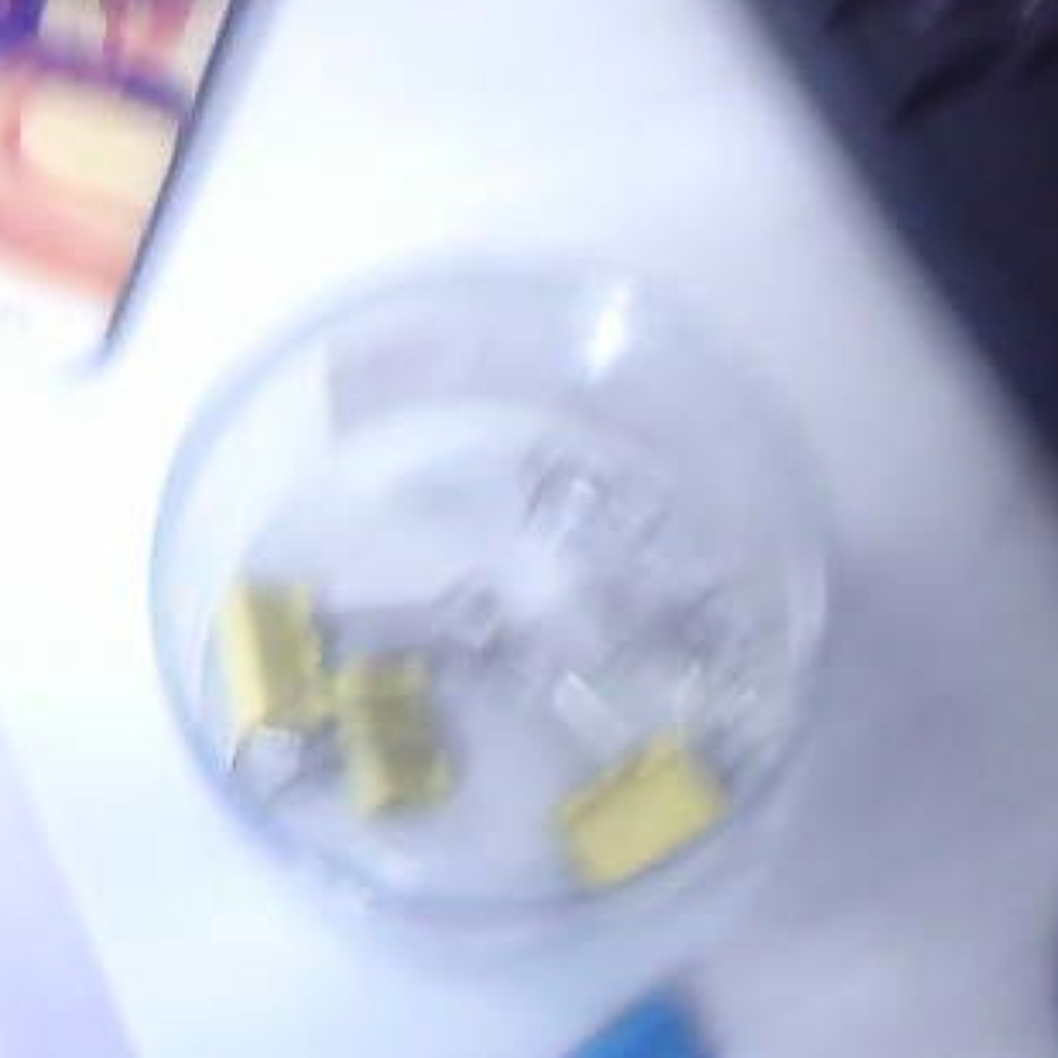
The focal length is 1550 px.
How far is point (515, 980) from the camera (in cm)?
26.6
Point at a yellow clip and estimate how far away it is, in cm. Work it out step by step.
Position in the image: (655, 799)
Endpoints: (574, 856), (708, 767)
Apparent span = sqrt((708 - 574)^2 + (856 - 767)^2) = 161 px
Actual span: about 2.9 cm
Depth = focal length * actual span / apparent span = 1550 * 2.9 / 161 = 27.9 cm
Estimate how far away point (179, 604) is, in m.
0.29
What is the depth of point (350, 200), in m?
0.31
